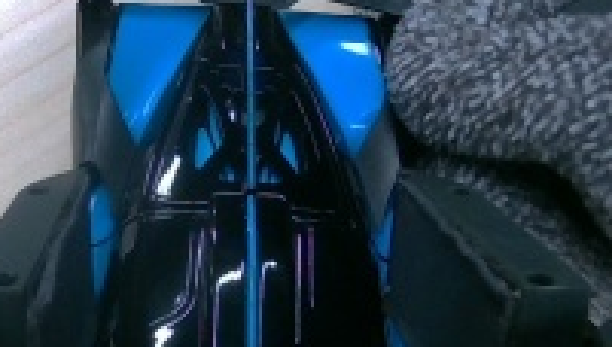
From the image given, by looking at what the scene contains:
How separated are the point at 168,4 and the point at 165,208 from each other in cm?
5.2

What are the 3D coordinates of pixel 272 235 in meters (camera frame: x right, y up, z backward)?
(-0.005, -0.009, -0.092)

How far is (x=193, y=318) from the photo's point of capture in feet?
0.280

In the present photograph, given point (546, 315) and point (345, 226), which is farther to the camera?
point (345, 226)

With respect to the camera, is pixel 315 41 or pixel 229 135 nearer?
pixel 229 135

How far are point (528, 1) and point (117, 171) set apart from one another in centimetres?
9.0

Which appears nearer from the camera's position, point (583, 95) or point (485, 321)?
point (485, 321)

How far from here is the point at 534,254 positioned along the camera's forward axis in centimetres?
7.7

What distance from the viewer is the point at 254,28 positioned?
11.9cm

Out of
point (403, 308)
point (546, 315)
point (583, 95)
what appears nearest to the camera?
point (546, 315)

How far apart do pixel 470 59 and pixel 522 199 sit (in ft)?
0.090

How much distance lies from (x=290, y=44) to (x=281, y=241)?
0.143ft

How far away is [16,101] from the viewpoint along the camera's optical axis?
14.8 cm

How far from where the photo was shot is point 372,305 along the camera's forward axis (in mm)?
95

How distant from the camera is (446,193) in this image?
0.301 ft

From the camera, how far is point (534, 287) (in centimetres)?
6.9

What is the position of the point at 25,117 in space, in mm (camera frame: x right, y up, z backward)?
(-65, 13, -146)

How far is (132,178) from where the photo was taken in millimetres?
98

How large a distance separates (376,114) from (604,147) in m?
0.036

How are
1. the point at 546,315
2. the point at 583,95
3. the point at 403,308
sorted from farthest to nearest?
the point at 583,95 > the point at 403,308 > the point at 546,315

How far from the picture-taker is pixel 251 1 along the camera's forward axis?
126 millimetres

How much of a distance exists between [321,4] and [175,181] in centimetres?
5.8

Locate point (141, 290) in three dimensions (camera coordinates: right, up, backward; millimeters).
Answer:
(-22, -16, -87)
